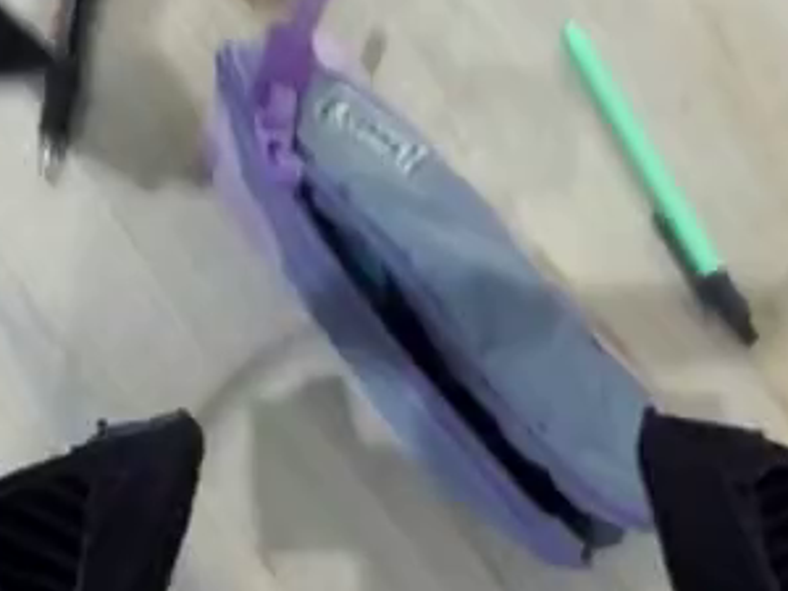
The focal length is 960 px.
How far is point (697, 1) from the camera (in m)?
0.379
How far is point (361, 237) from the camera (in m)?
0.292
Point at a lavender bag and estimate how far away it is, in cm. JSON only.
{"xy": [510, 403], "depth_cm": 30.5}
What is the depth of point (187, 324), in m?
0.389
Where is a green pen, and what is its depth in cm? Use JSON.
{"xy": [678, 219], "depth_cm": 37.8}
